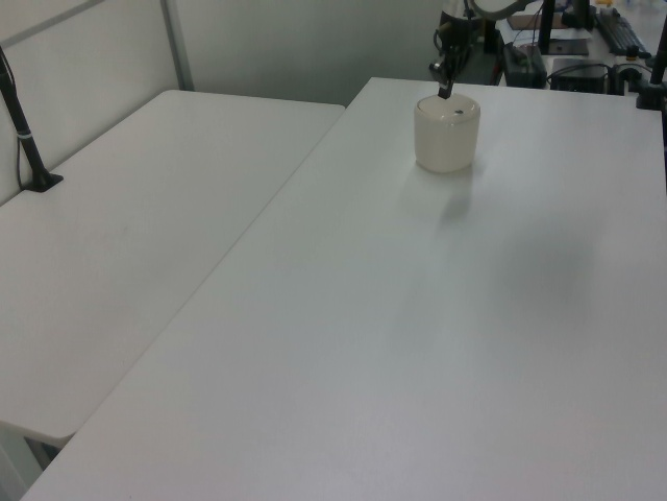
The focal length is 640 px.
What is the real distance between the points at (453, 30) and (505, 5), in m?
0.181
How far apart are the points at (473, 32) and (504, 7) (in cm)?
17.6
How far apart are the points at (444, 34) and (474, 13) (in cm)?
7.0
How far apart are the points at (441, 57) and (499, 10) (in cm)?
21.1
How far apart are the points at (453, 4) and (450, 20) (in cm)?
3.7
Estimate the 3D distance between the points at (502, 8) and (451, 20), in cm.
18.7
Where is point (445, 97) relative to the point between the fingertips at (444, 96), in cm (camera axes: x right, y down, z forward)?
0.0, 0.5, -1.1
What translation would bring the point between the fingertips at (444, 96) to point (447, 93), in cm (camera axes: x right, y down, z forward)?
0.3, -0.2, -1.9
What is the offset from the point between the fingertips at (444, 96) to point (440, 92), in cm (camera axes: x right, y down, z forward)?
-1.1, -0.4, -1.8
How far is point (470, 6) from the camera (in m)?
1.093
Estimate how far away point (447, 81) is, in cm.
121.7
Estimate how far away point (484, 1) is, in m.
0.972
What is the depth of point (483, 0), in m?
0.972
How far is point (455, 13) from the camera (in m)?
1.107
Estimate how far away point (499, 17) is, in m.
0.990
